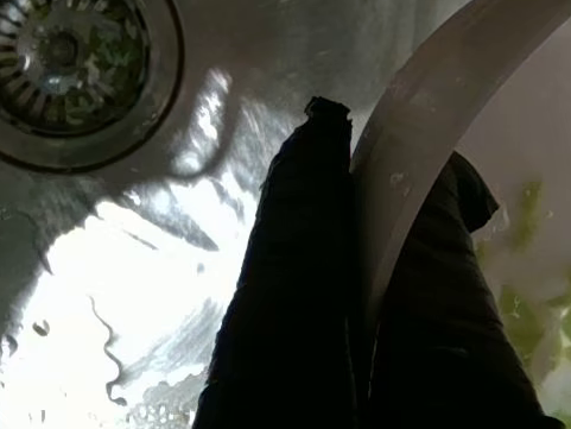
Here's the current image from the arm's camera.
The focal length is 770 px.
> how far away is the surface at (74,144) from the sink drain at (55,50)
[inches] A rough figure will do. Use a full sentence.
The 3D distance between the sink drain at (55,50) and the surface at (74,144) comes to 2 in.
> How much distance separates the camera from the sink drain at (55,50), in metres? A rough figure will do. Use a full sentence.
In camera coordinates, the sink drain at (55,50) has a depth of 0.37 m.
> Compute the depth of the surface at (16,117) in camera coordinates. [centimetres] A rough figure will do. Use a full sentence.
The distance from the camera to the surface at (16,117) is 37 cm.
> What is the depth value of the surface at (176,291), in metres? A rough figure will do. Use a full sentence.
Relative to the camera, the surface at (176,291) sits at a depth of 0.41 m.
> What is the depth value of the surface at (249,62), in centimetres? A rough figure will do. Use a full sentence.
The z-distance from the camera to the surface at (249,62) is 39 cm.
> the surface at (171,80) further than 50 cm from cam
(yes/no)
No
